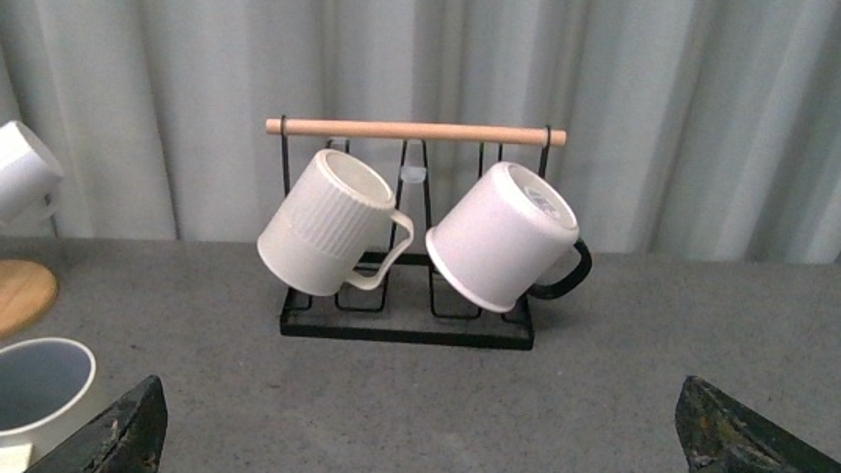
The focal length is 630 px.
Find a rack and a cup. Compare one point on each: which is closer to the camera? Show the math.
Rack: at (386, 315), depth ≈ 58.4 cm
Cup: at (337, 207), depth ≈ 47.3 cm
Depths: 47.3 < 58.4
Closer to the camera: cup
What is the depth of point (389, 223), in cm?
50.8
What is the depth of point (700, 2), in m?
0.559
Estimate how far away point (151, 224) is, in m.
0.706
